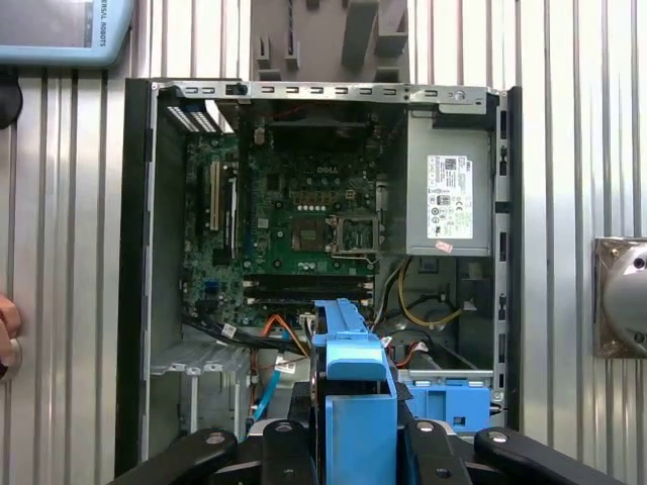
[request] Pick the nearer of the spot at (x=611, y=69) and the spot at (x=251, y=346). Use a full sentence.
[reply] Of the two, the spot at (x=611, y=69) and the spot at (x=251, y=346), the one nearest the camera is the spot at (x=251, y=346).
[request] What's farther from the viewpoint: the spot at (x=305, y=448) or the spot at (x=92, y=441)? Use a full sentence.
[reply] Seen from the camera, of the spot at (x=305, y=448) and the spot at (x=92, y=441) the further one is the spot at (x=92, y=441).
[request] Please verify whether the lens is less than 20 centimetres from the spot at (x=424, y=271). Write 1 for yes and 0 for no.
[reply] 0
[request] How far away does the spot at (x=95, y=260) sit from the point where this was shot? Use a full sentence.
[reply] The spot at (x=95, y=260) appears at a camera distance of 52.7 centimetres.
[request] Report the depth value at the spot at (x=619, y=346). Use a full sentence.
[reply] The spot at (x=619, y=346) is at a depth of 51.9 centimetres.
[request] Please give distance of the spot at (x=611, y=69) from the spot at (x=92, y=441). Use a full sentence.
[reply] Measured point to point, the spot at (x=611, y=69) and the spot at (x=92, y=441) are 85.6 centimetres apart.
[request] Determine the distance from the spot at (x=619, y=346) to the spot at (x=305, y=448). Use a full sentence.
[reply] Between the spot at (x=619, y=346) and the spot at (x=305, y=448), the distance is 58.0 centimetres.
